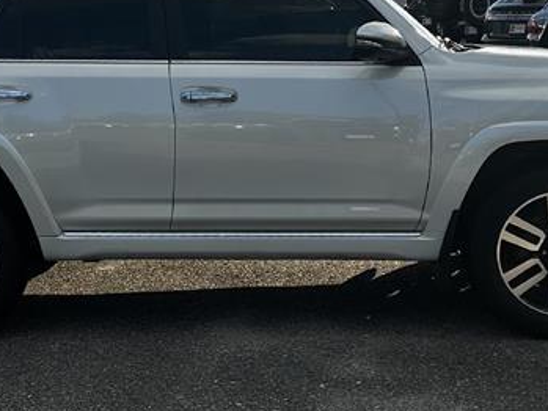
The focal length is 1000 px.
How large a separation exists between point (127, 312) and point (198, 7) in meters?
1.65

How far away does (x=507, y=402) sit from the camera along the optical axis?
13.1ft

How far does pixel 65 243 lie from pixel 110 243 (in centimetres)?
22

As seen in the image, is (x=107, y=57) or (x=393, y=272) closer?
(x=107, y=57)

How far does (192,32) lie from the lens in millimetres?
4705

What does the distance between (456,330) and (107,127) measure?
1.95 metres

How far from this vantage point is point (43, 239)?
469cm

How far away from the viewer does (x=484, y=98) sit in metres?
4.55

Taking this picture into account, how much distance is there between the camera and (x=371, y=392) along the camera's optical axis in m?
4.10

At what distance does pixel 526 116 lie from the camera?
4532 millimetres

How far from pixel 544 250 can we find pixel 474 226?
34cm

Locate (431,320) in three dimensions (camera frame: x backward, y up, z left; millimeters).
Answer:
(-5061, -582, -789)

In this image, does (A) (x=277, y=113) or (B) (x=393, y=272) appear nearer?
(A) (x=277, y=113)

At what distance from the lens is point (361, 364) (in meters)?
4.43

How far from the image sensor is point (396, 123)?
4.53 metres

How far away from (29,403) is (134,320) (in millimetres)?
1174

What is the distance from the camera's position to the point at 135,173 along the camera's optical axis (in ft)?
15.1

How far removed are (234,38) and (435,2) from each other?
16.7 m

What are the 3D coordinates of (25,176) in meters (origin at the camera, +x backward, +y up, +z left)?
(-4.56, 0.14, 1.15)

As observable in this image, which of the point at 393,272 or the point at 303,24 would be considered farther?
the point at 393,272

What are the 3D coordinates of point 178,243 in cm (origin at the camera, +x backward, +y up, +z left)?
(-469, -18, 45)
